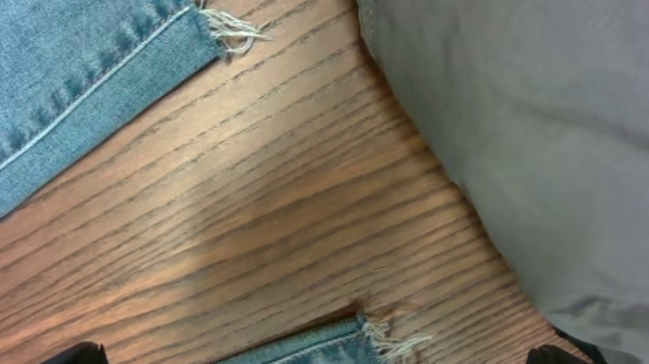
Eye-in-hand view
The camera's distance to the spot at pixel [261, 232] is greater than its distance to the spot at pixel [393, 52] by 3.8 cm.
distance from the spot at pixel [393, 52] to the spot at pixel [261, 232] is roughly 9.0 cm
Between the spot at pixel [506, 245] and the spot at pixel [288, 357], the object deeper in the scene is the spot at pixel [288, 357].
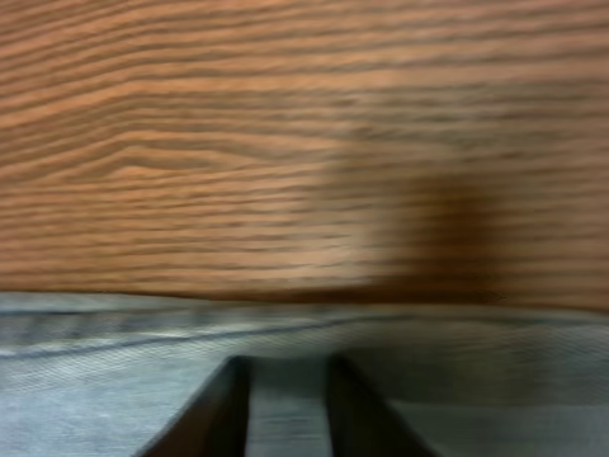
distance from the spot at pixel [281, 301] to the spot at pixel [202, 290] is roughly 2.2 cm
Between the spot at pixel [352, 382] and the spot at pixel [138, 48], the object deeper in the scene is the spot at pixel [138, 48].
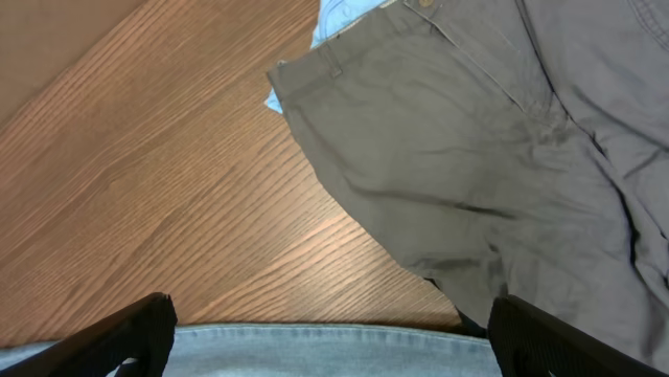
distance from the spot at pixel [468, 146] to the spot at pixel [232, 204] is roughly 27.2 cm
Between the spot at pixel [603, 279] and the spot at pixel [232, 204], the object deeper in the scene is the spot at pixel [232, 204].
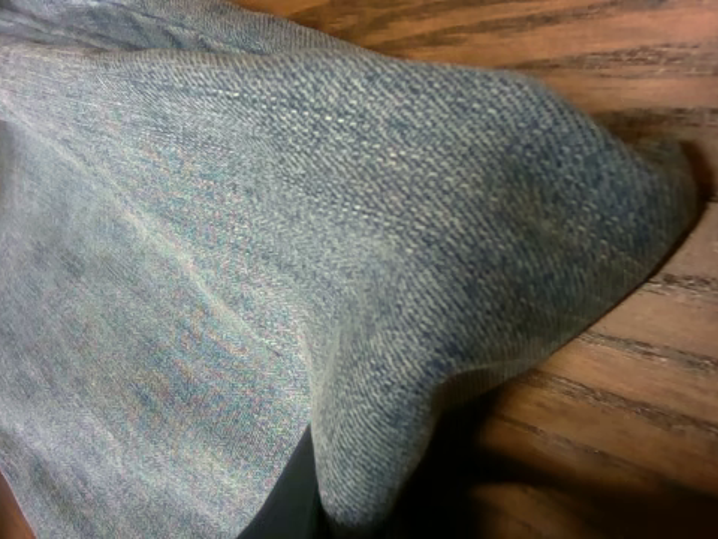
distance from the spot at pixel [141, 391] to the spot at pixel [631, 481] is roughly 12.4 cm
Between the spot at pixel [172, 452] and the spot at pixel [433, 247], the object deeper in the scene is the spot at pixel [172, 452].
